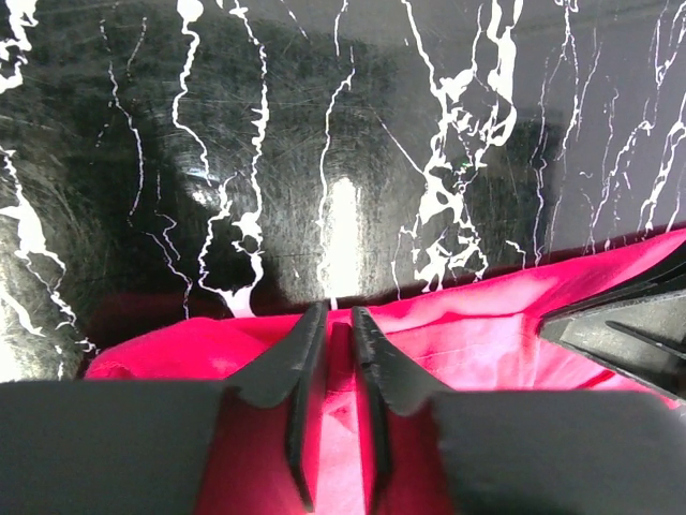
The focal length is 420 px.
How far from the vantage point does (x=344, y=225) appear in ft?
0.567

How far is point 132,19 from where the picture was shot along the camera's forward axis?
116mm

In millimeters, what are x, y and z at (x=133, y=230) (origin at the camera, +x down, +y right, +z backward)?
(-10, -67, -132)

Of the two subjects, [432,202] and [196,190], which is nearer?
[196,190]

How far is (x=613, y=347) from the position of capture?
23.1 centimetres

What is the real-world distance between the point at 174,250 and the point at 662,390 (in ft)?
0.836

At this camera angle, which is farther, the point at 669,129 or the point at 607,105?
the point at 669,129

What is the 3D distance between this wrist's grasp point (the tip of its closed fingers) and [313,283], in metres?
0.028

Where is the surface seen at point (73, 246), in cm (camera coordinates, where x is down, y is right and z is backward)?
(-0.5, -8.2, -12.4)

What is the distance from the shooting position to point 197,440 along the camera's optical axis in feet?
0.110

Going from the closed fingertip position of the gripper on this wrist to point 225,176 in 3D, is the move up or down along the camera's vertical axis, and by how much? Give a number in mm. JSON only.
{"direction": "up", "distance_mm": 48}

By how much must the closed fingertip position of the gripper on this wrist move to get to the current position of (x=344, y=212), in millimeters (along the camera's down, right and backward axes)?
(-39, 2, -22)

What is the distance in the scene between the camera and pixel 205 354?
4.98 inches

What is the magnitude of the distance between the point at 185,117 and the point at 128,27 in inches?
1.08

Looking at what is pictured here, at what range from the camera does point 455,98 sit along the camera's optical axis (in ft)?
0.602

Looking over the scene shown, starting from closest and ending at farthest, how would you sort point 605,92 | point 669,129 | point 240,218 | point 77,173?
point 77,173 → point 240,218 → point 605,92 → point 669,129

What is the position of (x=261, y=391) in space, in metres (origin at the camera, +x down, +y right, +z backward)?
(0.023, -0.015, -0.075)

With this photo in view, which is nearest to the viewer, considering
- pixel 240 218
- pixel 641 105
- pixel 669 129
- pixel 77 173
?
pixel 77 173

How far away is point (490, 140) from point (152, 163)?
152mm

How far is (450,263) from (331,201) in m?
0.079

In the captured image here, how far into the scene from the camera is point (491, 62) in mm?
188

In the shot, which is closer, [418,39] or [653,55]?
[418,39]

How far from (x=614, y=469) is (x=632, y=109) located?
30.1cm

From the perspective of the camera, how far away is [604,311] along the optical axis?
0.226m

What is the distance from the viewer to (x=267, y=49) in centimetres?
13.7

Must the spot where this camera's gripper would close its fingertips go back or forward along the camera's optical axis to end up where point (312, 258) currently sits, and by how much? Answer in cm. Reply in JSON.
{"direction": "forward", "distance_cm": 2.0}

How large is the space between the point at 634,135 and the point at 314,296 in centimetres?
24.2
